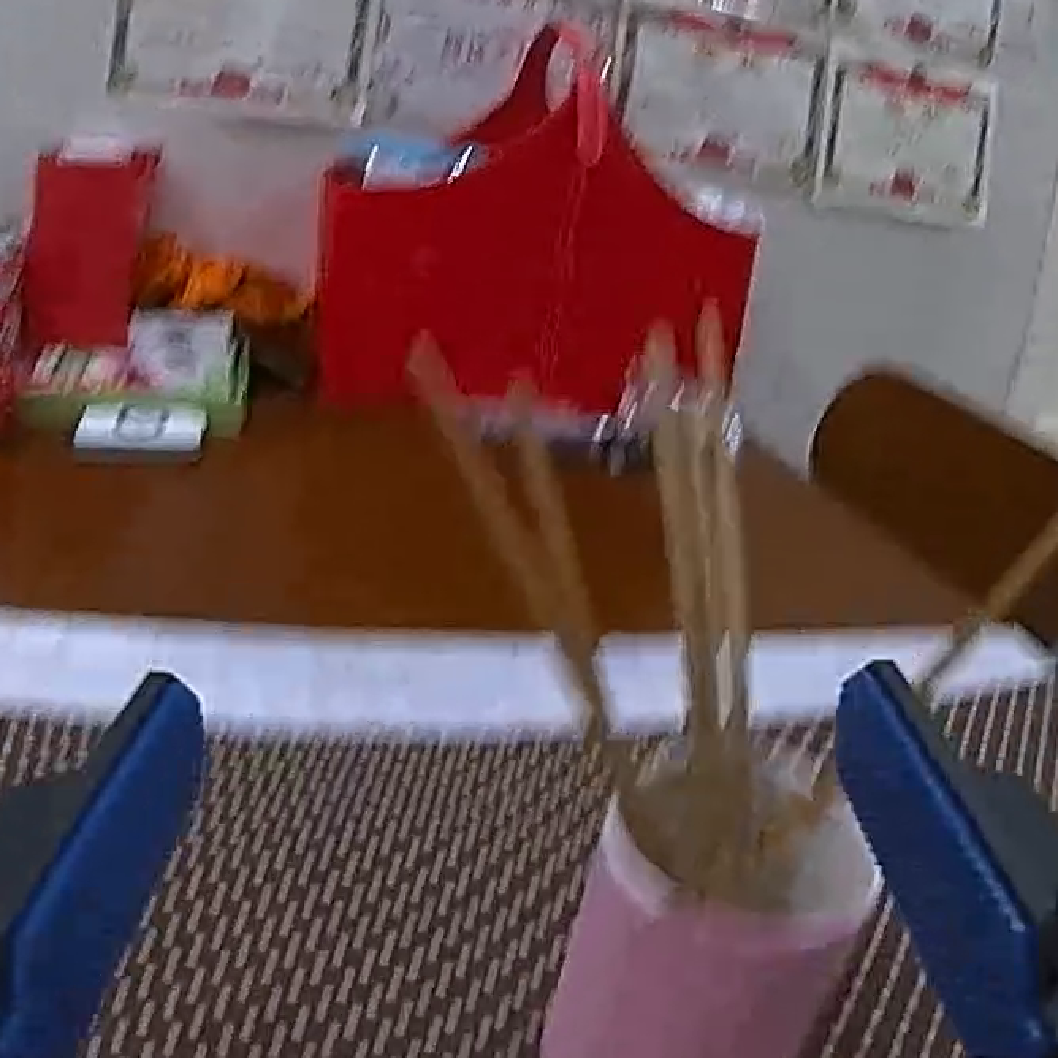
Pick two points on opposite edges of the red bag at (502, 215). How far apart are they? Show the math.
Physical span ≈ 37.8 cm
Edge pixels: (321, 208), (723, 225)
Span in pixels = sqrt((723 - 321)^2 + (225 - 208)^2) = 402 px
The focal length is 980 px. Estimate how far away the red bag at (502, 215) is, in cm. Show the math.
Distance = focal length * physical span / span in pixels = 980 * 37.8 / 402 = 92.1 cm
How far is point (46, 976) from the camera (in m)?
0.066
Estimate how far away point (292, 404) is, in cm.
86.6
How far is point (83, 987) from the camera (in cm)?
7.2
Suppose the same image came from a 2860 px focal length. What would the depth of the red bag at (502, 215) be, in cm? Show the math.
Distance = focal length * physical span / span in pixels = 2860 * 37.8 / 402 = 268.9 cm
